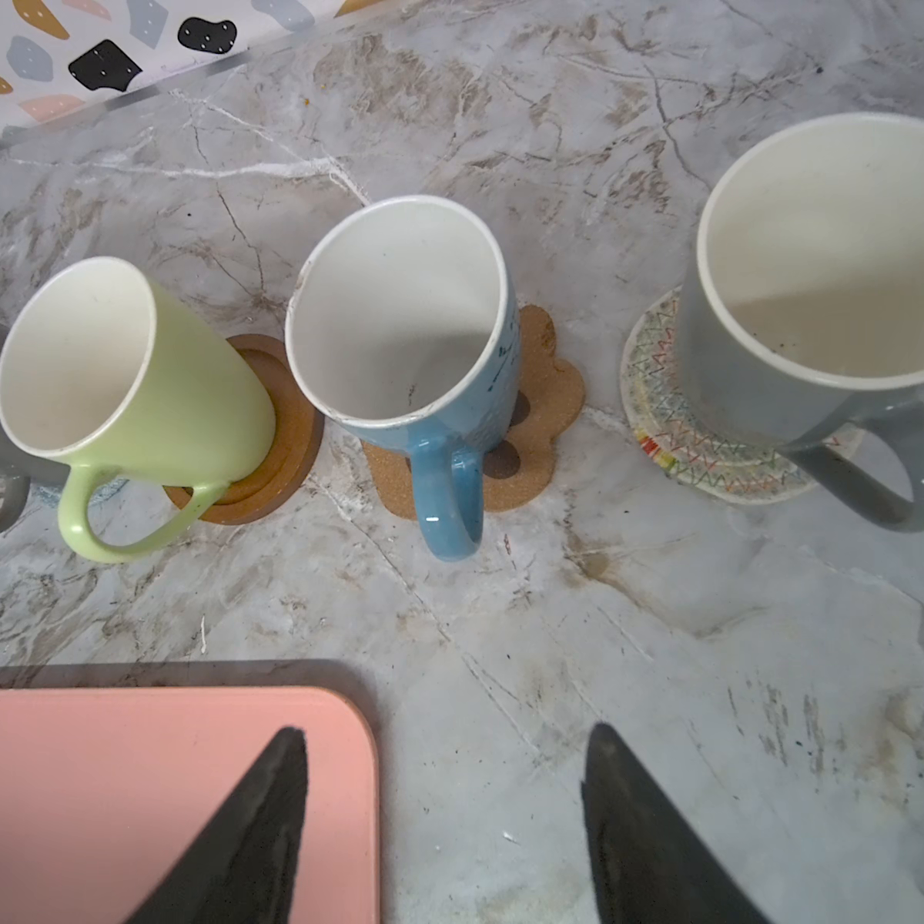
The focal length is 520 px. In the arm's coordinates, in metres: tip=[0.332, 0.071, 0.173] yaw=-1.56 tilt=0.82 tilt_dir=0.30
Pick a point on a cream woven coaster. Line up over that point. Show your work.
Cream woven coaster: pixel (668, 432)
Spot straight below the gripper: (537, 680)
Error right in the picture ≈ 0.067 m
Error up in the picture ≈ 0.103 m
Picture right, in the arm's axes = (cos(yaw), sin(yaw)) = (cos(-1.56), sin(-1.56)) = (0.011, -1.000)
Picture up, in the arm's axes = (-sin(yaw), cos(yaw)) = (1.000, 0.011)
Move = error right × picture right + error up × picture up = 0.067 × (0.011, -1.000) + 0.103 × (1.000, 0.011) = (0.104, -0.066) m
Goal = tip + move = (0.332, 0.071) + (0.104, -0.066) = (0.436, 0.005) m
Distance to move = √(0.104² + (-0.066)²) = 0.123 m
Lined up to begin with (within 0.02 m)? 0.123 ≥ 0.02, so no
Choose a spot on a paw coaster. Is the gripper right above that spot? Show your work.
Paw coaster: pixel (549, 384)
Spot straight below the gripper: (537, 680)
Error right in the picture ≈ 0.014 m
Error up in the picture ≈ 0.133 m
Picture right, in the arm's axes = (cos(yaw), sin(yaw)) = (cos(-1.56), sin(-1.56)) = (0.011, -1.000)
Picture up, in the arm's axes = (-sin(yaw), cos(yaw)) = (1.000, 0.011)
Move = error right × picture right + error up × picture up = 0.014 × (0.011, -1.000) + 0.133 × (1.000, 0.011) = (0.133, -0.013) m
Goal = tip + move = (0.332, 0.071) + (0.133, -0.013) = (0.465, 0.058) m
Distance to move = √(0.133² + (-0.013)²) = 0.134 m
Lined up (within 0.02 m)? 0.134 ≥ 0.02, so no
